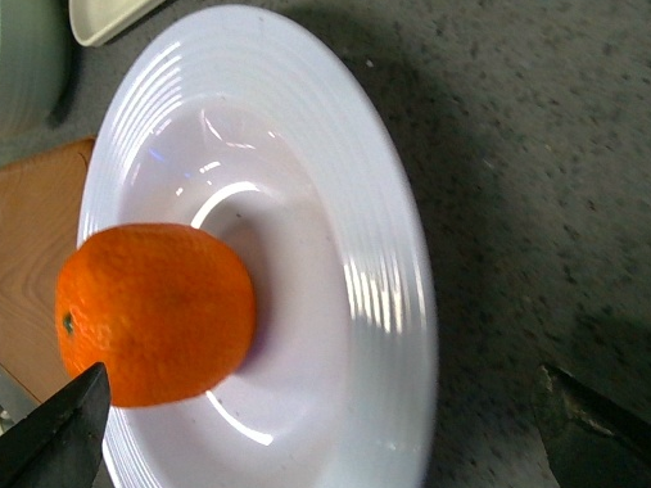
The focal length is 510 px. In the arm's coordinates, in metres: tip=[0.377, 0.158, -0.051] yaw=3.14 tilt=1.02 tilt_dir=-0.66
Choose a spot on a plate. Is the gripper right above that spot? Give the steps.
Plate: pixel (370, 231)
Spot straight below the gripper: (403, 361)
Gap right in the picture ≈ -0.009 m
Gap up in the picture ≈ 0.031 m
Picture right, in the arm's axes = (cos(yaw), sin(yaw)) = (cos(3.14), sin(3.14)) = (-1.000, 0.002)
Picture up, in the arm's axes = (-sin(yaw), cos(yaw)) = (-0.002, -1.000)
Move = gap right * picture right + gap up * picture up = -0.009 * (-1.000, 0.002) + 0.031 * (-0.002, -1.000) = (0.009, -0.031) m
Goal = tip + move = (0.377, 0.158) + (0.009, -0.031) = (0.386, 0.127) m
Distance to move = sqrt(0.009^2 + (-0.031)^2) = 0.032 m
Lined up (within 0.02 m)? 0.032 >= 0.02, so no
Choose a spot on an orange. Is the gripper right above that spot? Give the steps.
Orange: pixel (158, 313)
Spot straight below the gripper: (403, 361)
Gap right in the picture ≈ -0.079 m
Gap up in the picture ≈ 0.006 m
Picture right, in the arm's axes = (cos(yaw), sin(yaw)) = (cos(3.14), sin(3.14)) = (-1.000, 0.002)
Picture up, in the arm's axes = (-sin(yaw), cos(yaw)) = (-0.002, -1.000)
Move = gap right * picture right + gap up * picture up = -0.079 * (-1.000, 0.002) + 0.006 * (-0.002, -1.000) = (0.079, -0.006) m
Goal = tip + move = (0.377, 0.158) + (0.079, -0.006) = (0.456, 0.152) m
Distance to move = sqrt(0.079^2 + (-0.006)^2) = 0.079 m
Lined up (within 0.02 m)? 0.079 >= 0.02, so no
